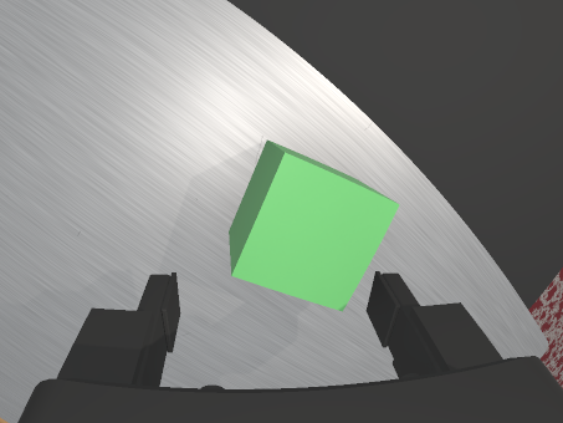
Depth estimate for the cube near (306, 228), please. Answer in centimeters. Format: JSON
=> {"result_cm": 9.9}
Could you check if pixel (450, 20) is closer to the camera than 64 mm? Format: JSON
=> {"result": false}
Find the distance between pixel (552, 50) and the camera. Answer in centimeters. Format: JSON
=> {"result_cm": 13.6}
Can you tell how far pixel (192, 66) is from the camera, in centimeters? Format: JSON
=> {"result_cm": 11.6}
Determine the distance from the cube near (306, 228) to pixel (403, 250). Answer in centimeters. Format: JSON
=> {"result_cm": 7.1}
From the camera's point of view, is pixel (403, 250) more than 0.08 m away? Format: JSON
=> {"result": true}
